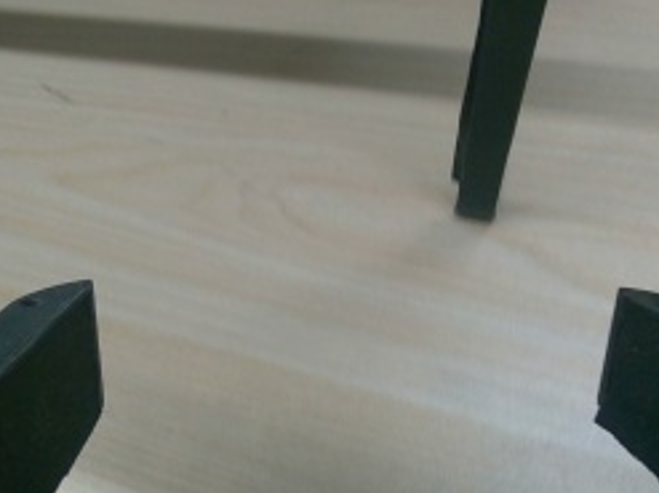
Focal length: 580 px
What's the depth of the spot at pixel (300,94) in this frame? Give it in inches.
12.6 in.

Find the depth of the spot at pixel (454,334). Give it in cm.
21.3 cm.

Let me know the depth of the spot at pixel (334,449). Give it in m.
0.185 m.

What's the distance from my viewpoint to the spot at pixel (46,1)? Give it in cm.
41.6 cm.

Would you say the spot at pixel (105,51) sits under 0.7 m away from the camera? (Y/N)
Y.

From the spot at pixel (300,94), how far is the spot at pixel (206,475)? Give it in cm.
21.0 cm.

